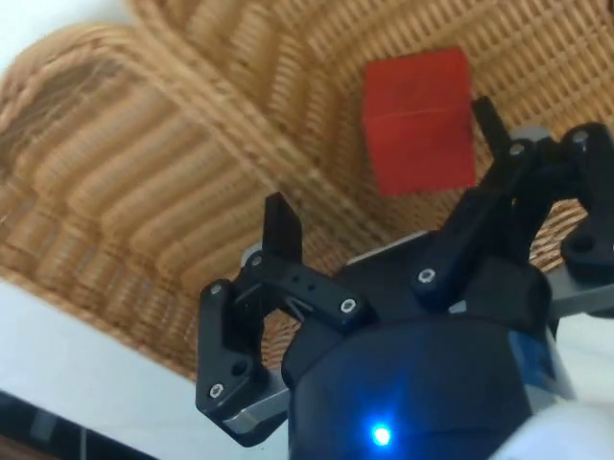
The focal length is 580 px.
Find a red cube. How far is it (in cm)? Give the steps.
Pixel: (419, 120)
Endpoints: (411, 55), (424, 190)
Size in the image = √((424 - 411)² + (190 - 55)²) = 136 px
Actual size ≈ 6.8 cm
Distance from the camera = focal length · actual size / size in the image = 580 · 6.8 / 136 = 29.0 cm
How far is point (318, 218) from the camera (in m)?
0.318
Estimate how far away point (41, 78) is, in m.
0.257
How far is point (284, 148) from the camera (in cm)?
28.1
